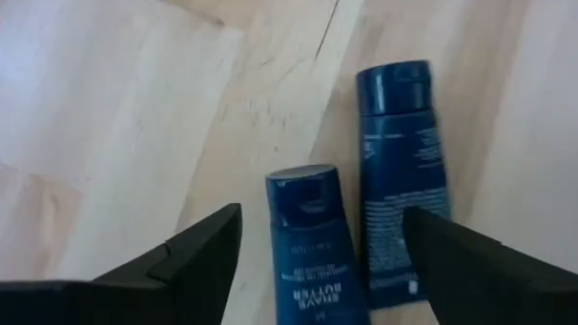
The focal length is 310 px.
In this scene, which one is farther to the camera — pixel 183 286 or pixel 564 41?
pixel 564 41

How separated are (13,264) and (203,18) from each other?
14.5cm

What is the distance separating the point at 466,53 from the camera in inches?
6.01

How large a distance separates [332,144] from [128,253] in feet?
0.359

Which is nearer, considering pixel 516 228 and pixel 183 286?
pixel 183 286

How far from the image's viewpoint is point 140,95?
0.145m

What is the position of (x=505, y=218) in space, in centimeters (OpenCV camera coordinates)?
(10.9, 2.8, 15.2)

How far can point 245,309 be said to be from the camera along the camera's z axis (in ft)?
0.492

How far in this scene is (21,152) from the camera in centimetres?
14.4

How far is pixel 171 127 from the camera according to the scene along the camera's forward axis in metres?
0.147

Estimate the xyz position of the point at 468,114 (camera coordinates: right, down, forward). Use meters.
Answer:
(0.091, -0.024, 0.154)

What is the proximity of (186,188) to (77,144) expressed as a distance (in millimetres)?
54

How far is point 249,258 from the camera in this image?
148mm

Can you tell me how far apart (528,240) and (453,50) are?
102 millimetres

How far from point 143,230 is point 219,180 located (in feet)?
0.142

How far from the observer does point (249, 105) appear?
5.81 inches

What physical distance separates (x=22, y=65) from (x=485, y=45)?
22.1 centimetres

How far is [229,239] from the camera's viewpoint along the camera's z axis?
9.2cm

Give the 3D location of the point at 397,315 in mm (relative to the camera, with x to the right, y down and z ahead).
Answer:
(52, 74, 146)

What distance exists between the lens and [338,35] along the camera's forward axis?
149mm

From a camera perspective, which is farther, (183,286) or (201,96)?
(201,96)
